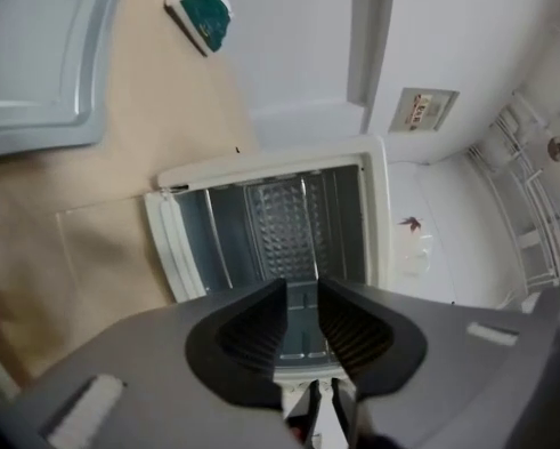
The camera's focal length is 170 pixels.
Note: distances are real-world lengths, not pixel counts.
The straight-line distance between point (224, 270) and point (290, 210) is 215 mm.
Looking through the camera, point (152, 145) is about 187 mm away.
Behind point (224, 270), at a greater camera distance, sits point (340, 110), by 733 mm.
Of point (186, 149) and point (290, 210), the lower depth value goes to point (186, 149).
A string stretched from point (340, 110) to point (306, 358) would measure 1330 mm.
